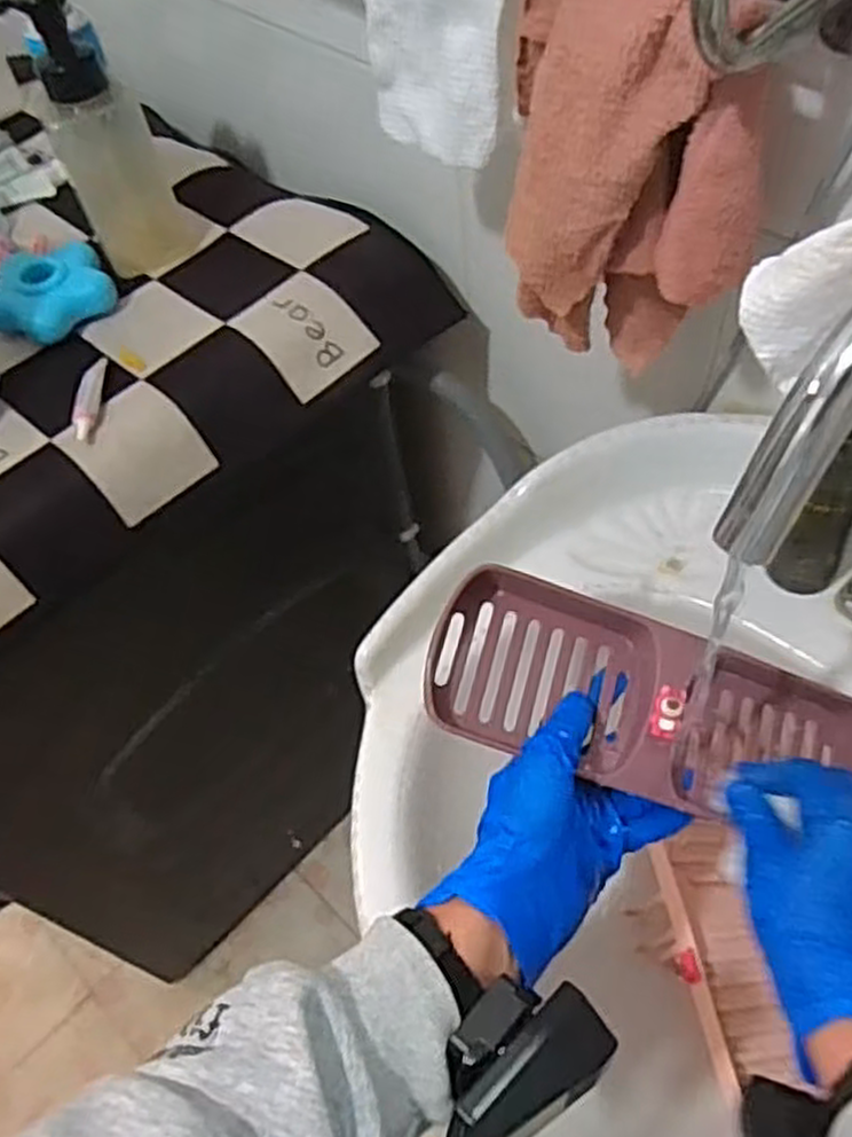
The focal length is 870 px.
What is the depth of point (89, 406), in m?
0.629
